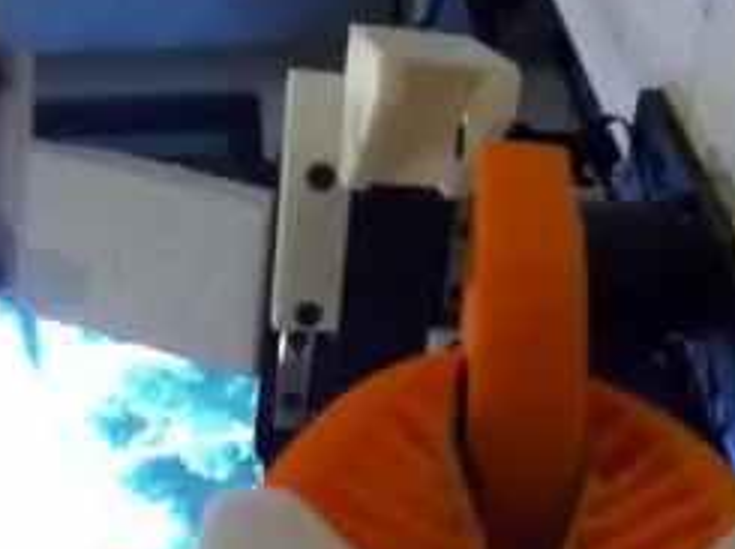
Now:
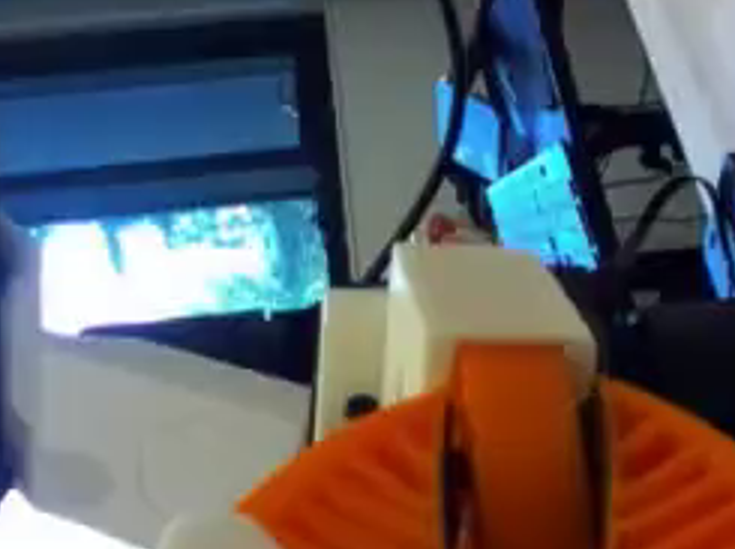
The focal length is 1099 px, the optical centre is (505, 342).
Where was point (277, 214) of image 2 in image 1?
hidden
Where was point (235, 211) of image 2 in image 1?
hidden
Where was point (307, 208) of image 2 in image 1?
hidden
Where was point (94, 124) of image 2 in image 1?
hidden
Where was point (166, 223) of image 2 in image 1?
hidden
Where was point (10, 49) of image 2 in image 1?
out of view
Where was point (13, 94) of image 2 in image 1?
out of view
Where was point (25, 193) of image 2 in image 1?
out of view
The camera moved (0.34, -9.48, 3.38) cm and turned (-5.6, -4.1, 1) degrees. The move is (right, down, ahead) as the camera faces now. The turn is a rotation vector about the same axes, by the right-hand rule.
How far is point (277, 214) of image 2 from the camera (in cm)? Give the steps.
Match in image 1: hidden, so can't triangulate
Depth ≈ 265.6 cm
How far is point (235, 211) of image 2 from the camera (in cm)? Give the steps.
Match in image 1: hidden, so can't triangulate
Depth ≈ 266.2 cm
